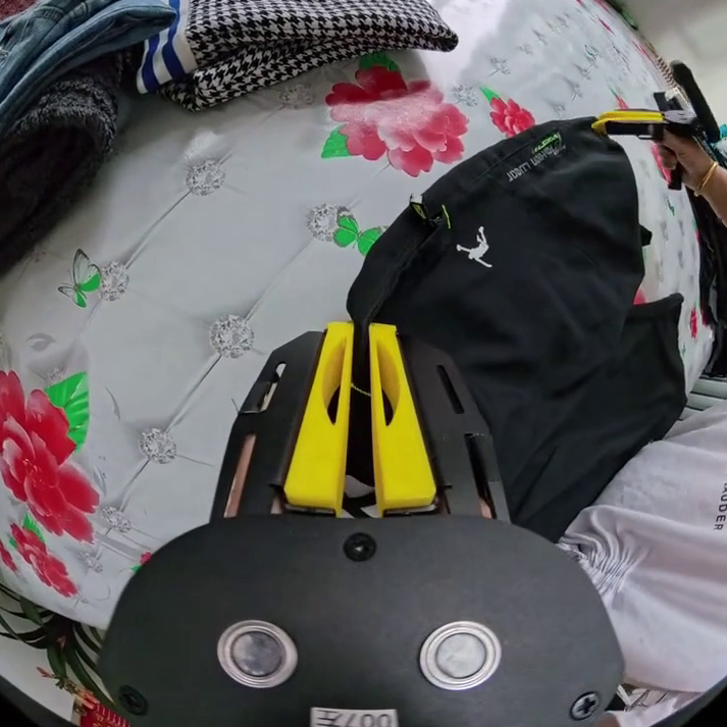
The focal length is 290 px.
In this photo, of pixel (271,462) and pixel (204,248), the more distant one is pixel (204,248).
The actual distance between pixel (303,91) and pixel (167,314) is close to 24 cm.
Pixel (157,486) appears at a camera distance of 21 cm.
